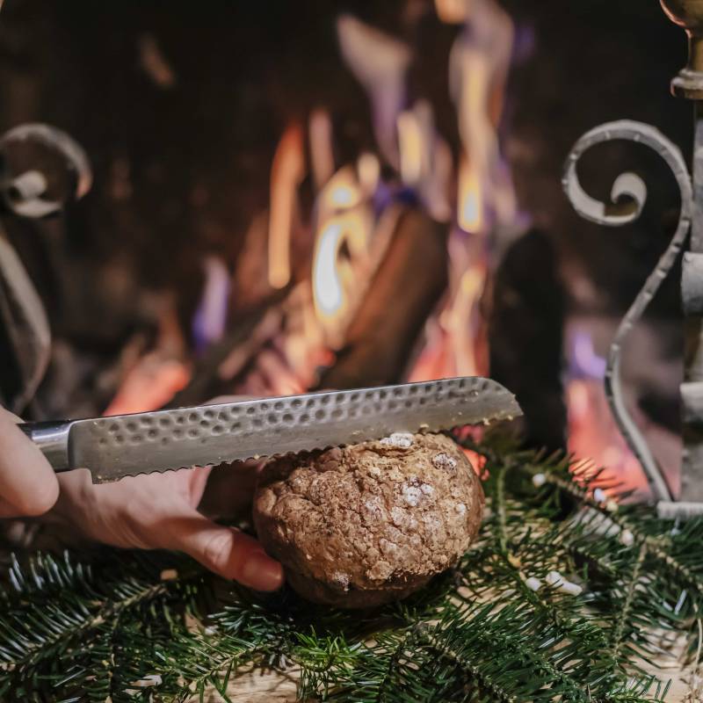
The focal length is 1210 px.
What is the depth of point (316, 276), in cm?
93.2
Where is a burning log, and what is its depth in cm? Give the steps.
Position in the image: (393, 309)
Edges: (354, 387), (433, 221)
Size in pixels = sqrt((433 - 354)**2 + (387 - 221)**2) = 184 px
Real size ~ 13.9 cm
Depth = focal length * real size / size in pixels = 1210 * 13.9 / 184 = 91.4 cm
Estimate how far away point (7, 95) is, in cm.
88.8
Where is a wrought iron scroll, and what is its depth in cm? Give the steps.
Position in the image: (658, 273)
Edges: (626, 120), (655, 497)
Size in pixels = sqrt((655 - 626)**2 + (497 - 120)**2) = 378 px
Real size ~ 22.2 cm
Depth = focal length * real size / size in pixels = 1210 * 22.2 / 378 = 71.1 cm
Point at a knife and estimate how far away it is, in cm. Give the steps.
Position in the image: (265, 426)
Edges: (44, 451), (511, 398)
Size in pixels = sqrt((511 - 44)**2 + (451 - 398)**2) = 470 px
Real size ~ 25.0 cm
Depth = focal length * real size / size in pixels = 1210 * 25.0 / 470 = 64.4 cm
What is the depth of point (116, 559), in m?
0.729
